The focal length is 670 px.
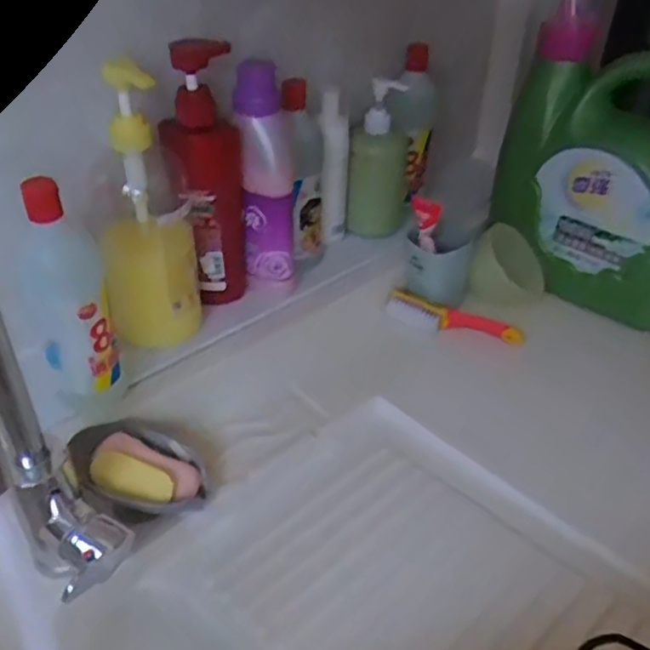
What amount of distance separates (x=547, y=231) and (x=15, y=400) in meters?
0.617

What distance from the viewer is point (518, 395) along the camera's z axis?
0.778m

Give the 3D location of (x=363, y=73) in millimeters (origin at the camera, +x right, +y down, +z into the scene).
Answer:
(41, -265, 710)

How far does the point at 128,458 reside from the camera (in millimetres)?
548

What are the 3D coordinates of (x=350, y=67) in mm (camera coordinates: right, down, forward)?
(26, -269, 702)

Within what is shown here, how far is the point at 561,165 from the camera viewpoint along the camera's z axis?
768mm

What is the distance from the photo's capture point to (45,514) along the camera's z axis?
485 mm

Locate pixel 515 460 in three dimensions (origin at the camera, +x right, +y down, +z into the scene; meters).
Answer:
(0.225, 0.161, 0.796)

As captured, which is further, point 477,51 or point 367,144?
point 477,51

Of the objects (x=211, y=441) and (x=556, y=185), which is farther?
(x=556, y=185)

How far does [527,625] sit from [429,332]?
354 mm

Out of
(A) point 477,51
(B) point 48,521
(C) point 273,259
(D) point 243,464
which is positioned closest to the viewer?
(B) point 48,521

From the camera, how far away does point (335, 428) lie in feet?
2.205

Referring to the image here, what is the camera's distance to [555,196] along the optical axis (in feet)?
2.560

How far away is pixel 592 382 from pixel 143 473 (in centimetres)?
49.7

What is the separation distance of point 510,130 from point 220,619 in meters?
0.624

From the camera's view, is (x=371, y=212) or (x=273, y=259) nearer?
(x=273, y=259)

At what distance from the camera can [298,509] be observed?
0.596 m

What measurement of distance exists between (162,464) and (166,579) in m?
0.091

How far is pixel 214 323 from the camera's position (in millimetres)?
701

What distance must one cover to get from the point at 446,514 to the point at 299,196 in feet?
1.126

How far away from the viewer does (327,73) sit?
68.9cm

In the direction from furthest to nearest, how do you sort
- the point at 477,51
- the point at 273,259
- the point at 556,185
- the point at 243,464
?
the point at 477,51, the point at 556,185, the point at 273,259, the point at 243,464
